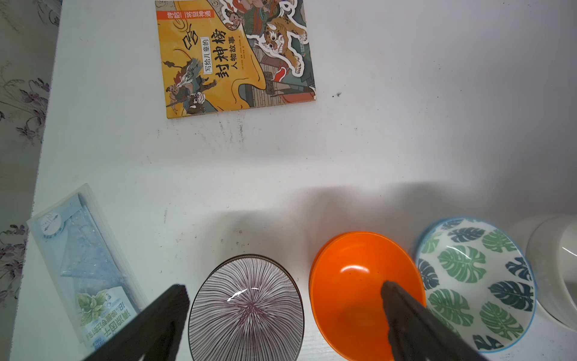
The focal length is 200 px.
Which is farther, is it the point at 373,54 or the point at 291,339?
the point at 373,54

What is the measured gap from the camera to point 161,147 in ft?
0.99

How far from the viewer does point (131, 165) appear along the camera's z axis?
297 mm

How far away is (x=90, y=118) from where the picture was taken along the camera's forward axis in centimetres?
30.8

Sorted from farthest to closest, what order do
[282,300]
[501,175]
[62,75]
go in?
[62,75] → [501,175] → [282,300]

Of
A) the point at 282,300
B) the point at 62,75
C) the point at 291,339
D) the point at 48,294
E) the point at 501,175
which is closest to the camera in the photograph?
the point at 291,339

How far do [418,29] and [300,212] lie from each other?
34.8 centimetres

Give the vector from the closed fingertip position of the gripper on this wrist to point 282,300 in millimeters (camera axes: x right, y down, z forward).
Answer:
(-3, 86, 146)

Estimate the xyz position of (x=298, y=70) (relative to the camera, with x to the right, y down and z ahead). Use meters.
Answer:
(0.021, -0.157, 0.317)

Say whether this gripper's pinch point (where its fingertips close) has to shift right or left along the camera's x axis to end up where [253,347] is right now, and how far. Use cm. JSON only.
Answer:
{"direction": "left", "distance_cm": 3.6}

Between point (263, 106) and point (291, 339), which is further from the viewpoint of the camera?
point (263, 106)

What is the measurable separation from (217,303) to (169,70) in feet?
1.03

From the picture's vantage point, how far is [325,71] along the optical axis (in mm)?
324

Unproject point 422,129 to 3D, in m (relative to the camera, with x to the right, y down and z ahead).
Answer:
(0.210, -0.070, 0.310)

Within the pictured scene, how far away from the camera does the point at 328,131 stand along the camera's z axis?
307 mm

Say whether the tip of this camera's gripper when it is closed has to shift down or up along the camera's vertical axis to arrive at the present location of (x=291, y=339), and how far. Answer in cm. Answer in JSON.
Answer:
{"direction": "down", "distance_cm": 10.8}

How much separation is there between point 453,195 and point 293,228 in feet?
0.78

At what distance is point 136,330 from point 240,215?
21.9 centimetres

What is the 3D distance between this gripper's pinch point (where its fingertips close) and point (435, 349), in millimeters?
57

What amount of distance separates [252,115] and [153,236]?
0.21 m

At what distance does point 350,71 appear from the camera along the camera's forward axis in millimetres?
325

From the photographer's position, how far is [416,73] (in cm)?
32.6

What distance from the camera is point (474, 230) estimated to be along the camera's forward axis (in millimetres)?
229

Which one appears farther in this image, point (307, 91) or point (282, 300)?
point (307, 91)

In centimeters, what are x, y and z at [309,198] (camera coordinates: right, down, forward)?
(3.5, 2.7, 29.0)

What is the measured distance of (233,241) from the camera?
280mm

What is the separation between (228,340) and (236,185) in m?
0.17
